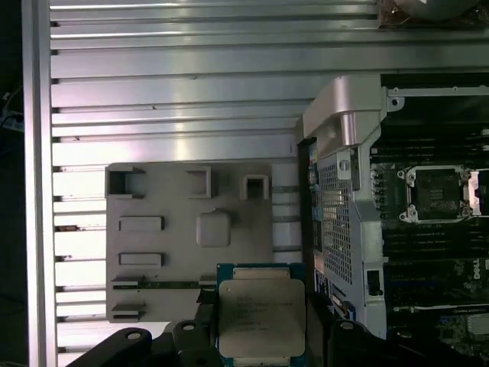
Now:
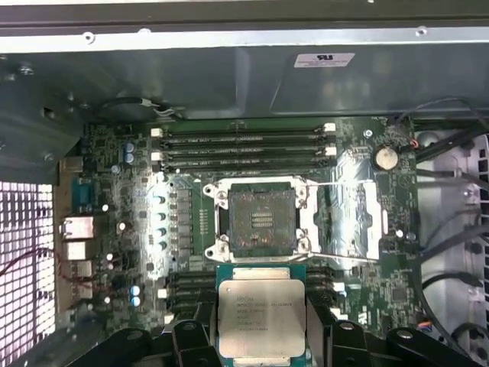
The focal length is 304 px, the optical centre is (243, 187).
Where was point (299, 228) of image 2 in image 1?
[462, 199]
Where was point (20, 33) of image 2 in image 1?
[423, 87]
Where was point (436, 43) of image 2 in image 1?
out of view
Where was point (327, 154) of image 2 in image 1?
[484, 149]
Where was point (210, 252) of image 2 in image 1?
[402, 216]
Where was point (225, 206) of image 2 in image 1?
[412, 185]
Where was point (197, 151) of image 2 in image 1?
[393, 148]
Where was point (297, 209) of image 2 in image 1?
[460, 187]
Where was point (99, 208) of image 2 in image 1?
hidden
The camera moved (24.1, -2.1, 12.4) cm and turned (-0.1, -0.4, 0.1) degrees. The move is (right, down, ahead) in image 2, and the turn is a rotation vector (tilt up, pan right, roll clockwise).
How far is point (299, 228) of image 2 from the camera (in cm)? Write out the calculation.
In image 1: (462, 199)
Lens distortion: small
Corrected for the turn = (462, 199) rotated by (0.1, 0.4, -0.1) degrees = (465, 198)
Disparity in x = 465 − 299 = 166 px
Pixels from centre = 465 − 243 = 222 px
Depth = (focal length × move right − pixels from centre × move ahead) / disparity = (304 × 24.1 − 222 × 12.4) / 166 = (7326.4 − 2752.8) / 166 = 4573.6 / 166 = 27.6 cm
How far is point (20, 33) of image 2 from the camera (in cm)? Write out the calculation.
In image 1: (423, 87)
Lens distortion: small
Corrected for the turn = (423, 87) rotated by (0.1, 0.4, -0.1) degrees = (426, 86)
Disparity in x = 426 − 20 = 406 px
Pixels from centre = 426 − 243 = 183 px
Depth = (focal length × move right − pixels from centre × move ahead) / disparity = (304 × 24.1 − 183 × 12.4) / 406 = (7326.4 − 2269.2) / 406 = 5057.2 / 406 = 12.5 cm
